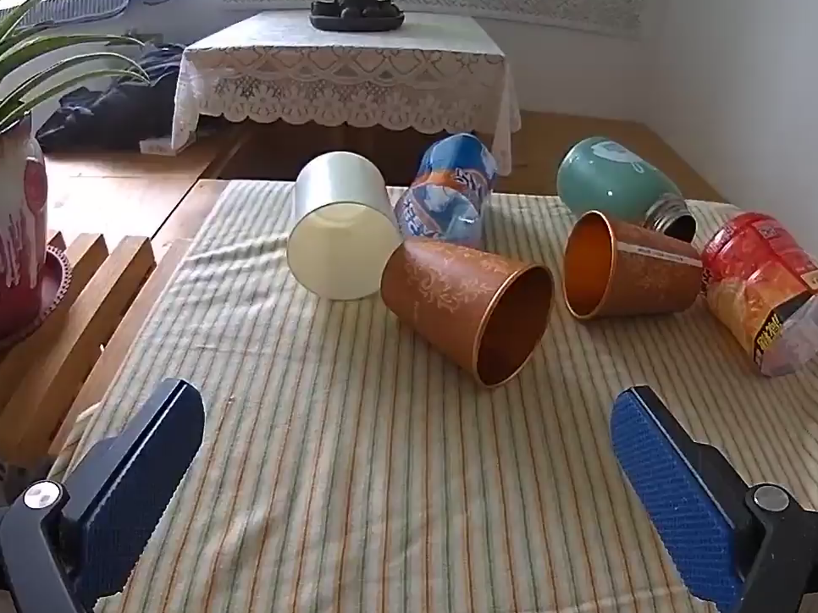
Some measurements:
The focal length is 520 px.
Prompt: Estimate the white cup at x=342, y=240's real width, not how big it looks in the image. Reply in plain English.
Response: The white cup at x=342, y=240 measures 6.6 centimeters across.

